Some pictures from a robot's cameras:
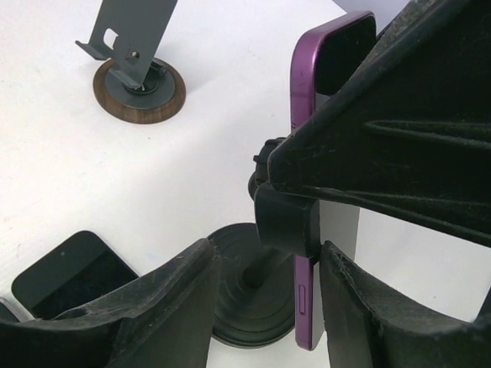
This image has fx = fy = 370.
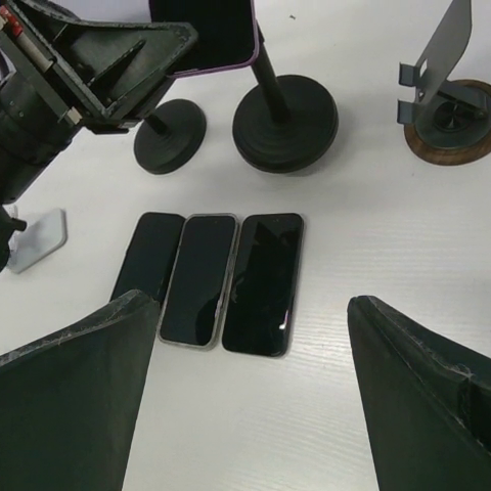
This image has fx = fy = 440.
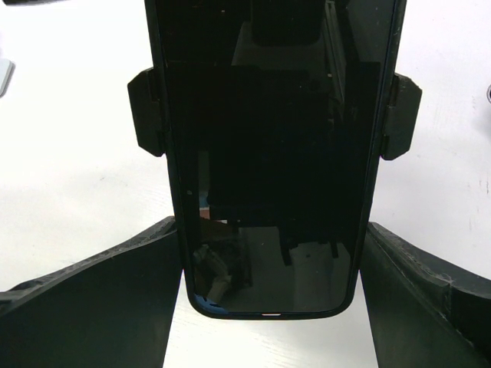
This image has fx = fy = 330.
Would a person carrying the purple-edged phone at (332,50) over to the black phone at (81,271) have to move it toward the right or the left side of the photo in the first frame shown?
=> Left
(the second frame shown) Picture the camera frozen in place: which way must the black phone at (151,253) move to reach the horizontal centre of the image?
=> Right
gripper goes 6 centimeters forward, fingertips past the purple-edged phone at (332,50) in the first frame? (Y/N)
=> Y
